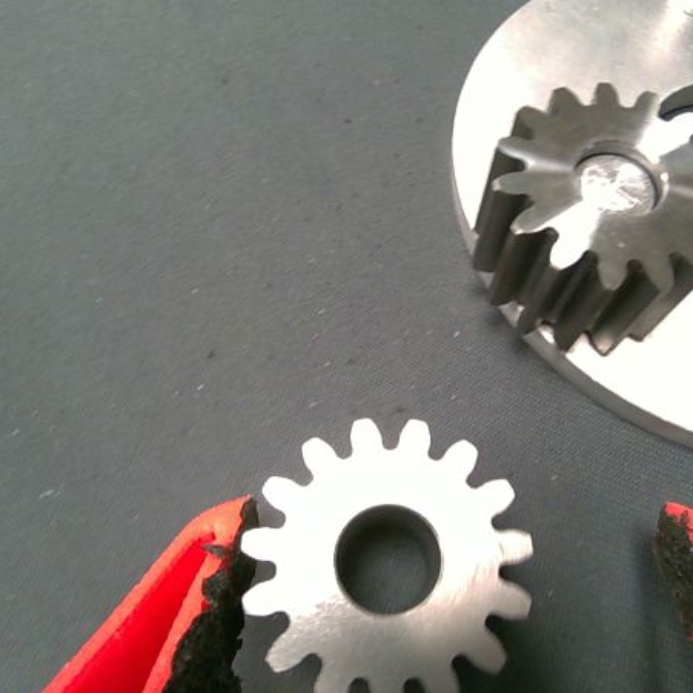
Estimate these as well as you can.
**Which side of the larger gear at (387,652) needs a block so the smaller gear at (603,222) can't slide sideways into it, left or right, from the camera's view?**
right

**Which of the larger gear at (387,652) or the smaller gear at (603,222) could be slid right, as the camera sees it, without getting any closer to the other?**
the smaller gear

